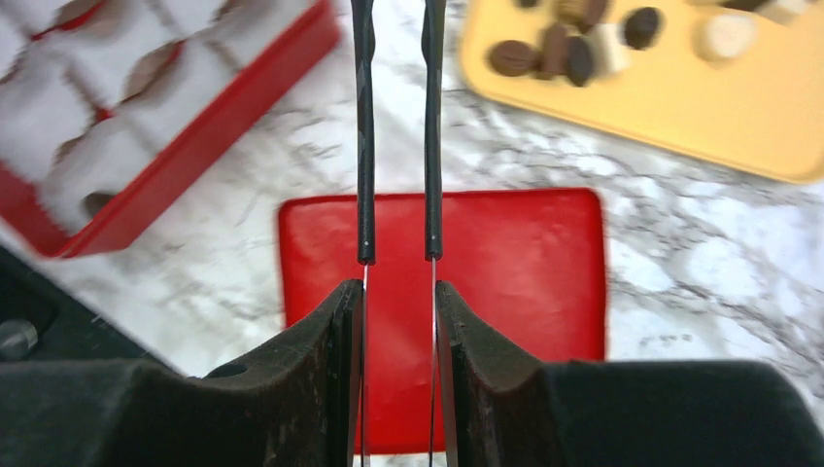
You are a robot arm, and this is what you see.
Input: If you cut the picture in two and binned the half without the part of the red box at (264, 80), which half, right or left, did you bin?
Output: right
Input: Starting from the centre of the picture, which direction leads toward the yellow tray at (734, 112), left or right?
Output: right
